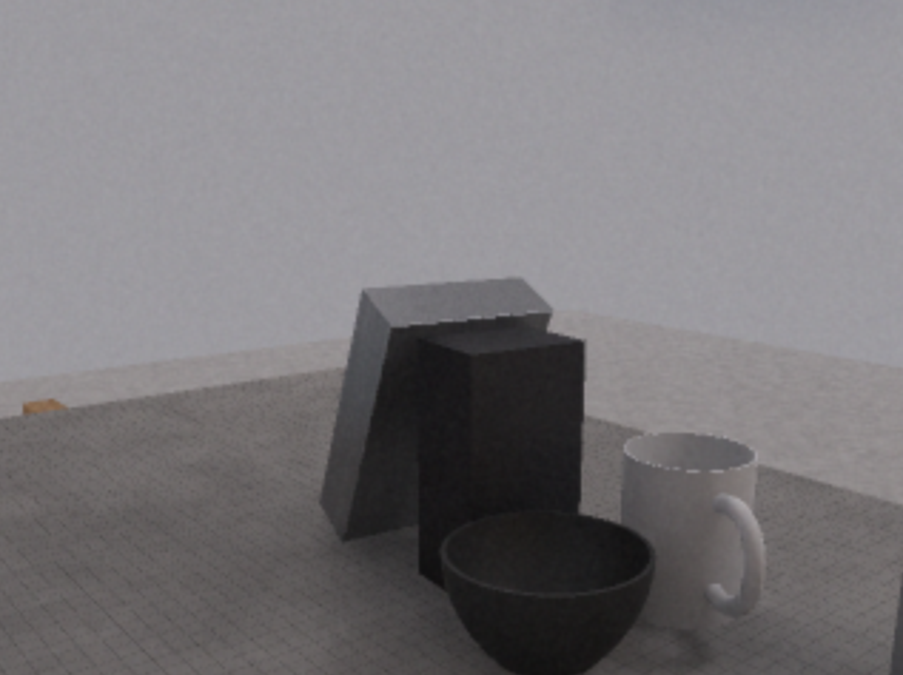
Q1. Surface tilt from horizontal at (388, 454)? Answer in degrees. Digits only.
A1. 65

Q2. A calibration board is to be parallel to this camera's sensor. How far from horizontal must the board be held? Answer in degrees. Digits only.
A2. 80

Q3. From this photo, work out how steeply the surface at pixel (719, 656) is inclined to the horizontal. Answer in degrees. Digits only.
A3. 0

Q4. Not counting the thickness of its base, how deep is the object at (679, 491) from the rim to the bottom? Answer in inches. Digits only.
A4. 3.2

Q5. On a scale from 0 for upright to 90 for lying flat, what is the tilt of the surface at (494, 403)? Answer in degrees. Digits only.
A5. 0

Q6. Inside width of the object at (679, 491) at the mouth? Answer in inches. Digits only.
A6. 2.7

